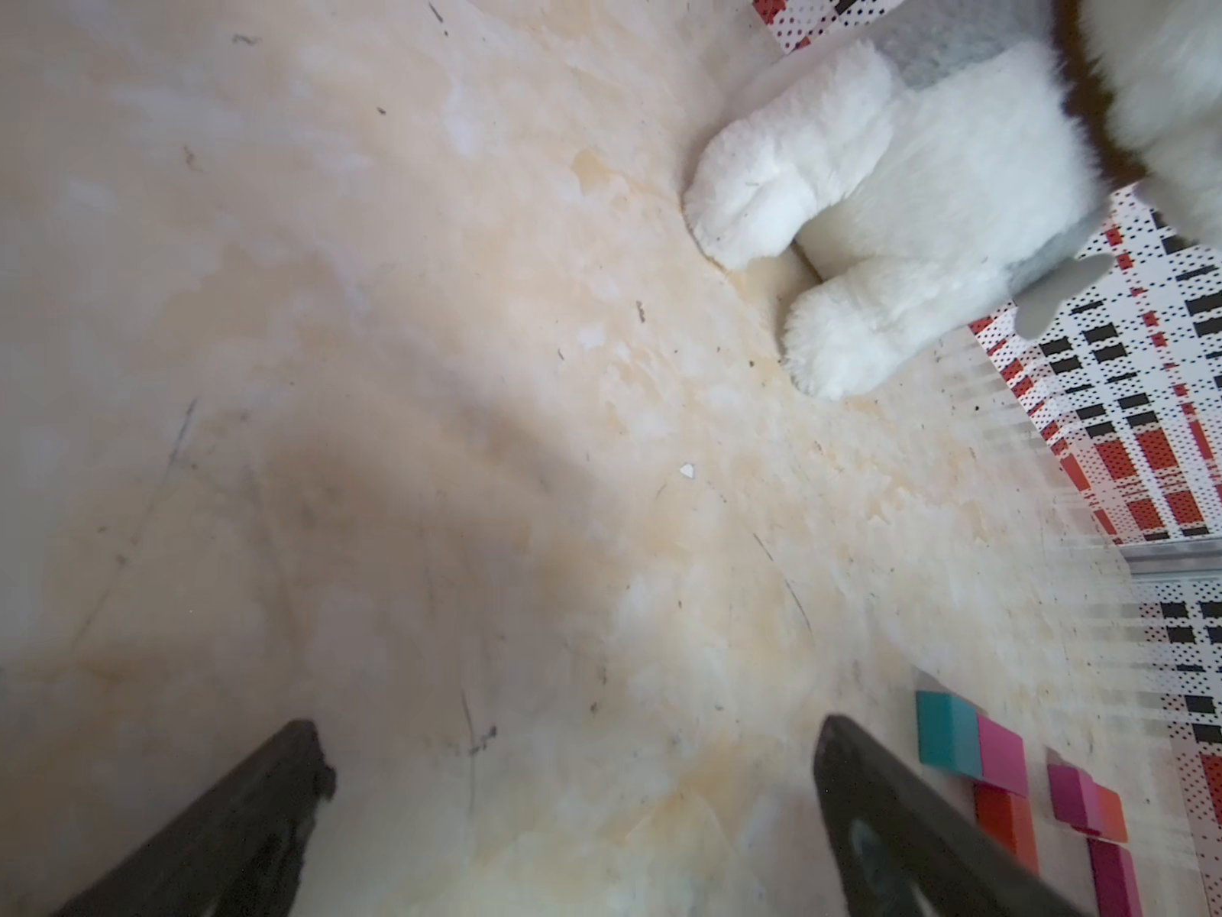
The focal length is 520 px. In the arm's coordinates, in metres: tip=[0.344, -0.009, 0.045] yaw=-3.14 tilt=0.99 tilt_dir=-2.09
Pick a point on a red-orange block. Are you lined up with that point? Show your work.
Red-orange block: pixel (1003, 810)
Going straight down, the gripper lands at: (475, 724)
Offset right in the picture ≈ 0.287 m
Offset up in the picture ≈ -0.056 m
Picture right, in the arm's axes = (cos(yaw), sin(yaw)) = (cos(-3.14), sin(-3.14)) = (-1.000, -0.002)
Picture up, in the arm's axes = (-sin(yaw), cos(yaw)) = (0.002, -1.000)
Move = offset right * picture right + offset up * picture up = 0.287 * (-1.000, -0.002) + (-0.056) * (0.002, -1.000) = (-0.287, 0.055) m
New position = tip + move = (0.344, -0.009) + (-0.287, 0.055) = (0.057, 0.046) m
Length of the move = sqrt((-0.287)^2 + 0.055^2) = 0.292 m
Lined up (within 0.02 m)? 0.292 >= 0.02, so no
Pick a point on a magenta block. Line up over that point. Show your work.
Magenta block: pixel (1074, 791)
Going straight down, the gripper lands at: (475, 724)
Offset right in the picture ≈ 0.412 m
Offset up in the picture ≈ -0.065 m
Picture right, in the arm's axes = (cos(yaw), sin(yaw)) = (cos(-3.14), sin(-3.14)) = (-1.000, -0.002)
Picture up, in the arm's axes = (-sin(yaw), cos(yaw)) = (0.002, -1.000)
Move = offset right * picture right + offset up * picture up = 0.412 * (-1.000, -0.002) + (-0.065) * (0.002, -1.000) = (-0.412, 0.064) m
New position = tip + move = (0.344, -0.009) + (-0.412, 0.064) = (-0.068, 0.055) m
Length of the move = sqrt((-0.412)^2 + 0.064^2) = 0.417 m
Lined up before moving (within 0.02 m)? 0.417 >= 0.02, so no
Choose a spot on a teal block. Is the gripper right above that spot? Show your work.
Teal block: pixel (947, 717)
Going straight down, the gripper lands at: (475, 724)
Offset right in the picture ≈ 0.236 m
Offset up in the picture ≈ -0.013 m
Picture right, in the arm's axes = (cos(yaw), sin(yaw)) = (cos(-3.14), sin(-3.14)) = (-1.000, -0.002)
Picture up, in the arm's axes = (-sin(yaw), cos(yaw)) = (0.002, -1.000)
Move = offset right * picture right + offset up * picture up = 0.236 * (-1.000, -0.002) + (-0.013) * (0.002, -1.000) = (-0.236, 0.013) m
New position = tip + move = (0.344, -0.009) + (-0.236, 0.013) = (0.108, 0.004) m
Length of the move = sqrt((-0.236)^2 + 0.013^2) = 0.236 m
Lined up (within 0.02 m)? 0.236 >= 0.02, so no
